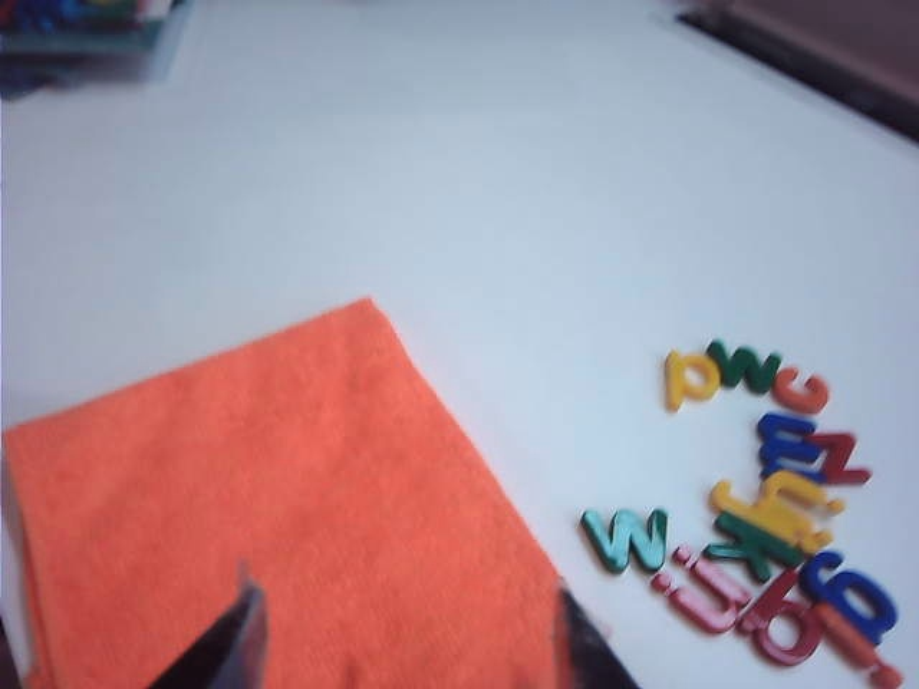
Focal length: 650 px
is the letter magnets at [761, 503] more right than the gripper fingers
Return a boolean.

True

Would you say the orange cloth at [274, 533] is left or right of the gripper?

left

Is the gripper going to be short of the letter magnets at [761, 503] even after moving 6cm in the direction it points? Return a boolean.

True

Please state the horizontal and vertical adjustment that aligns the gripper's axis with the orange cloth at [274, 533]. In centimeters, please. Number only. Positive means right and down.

-6.0, 9.4

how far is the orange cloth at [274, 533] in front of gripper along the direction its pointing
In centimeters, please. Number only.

9.7

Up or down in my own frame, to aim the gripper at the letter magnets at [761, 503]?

down

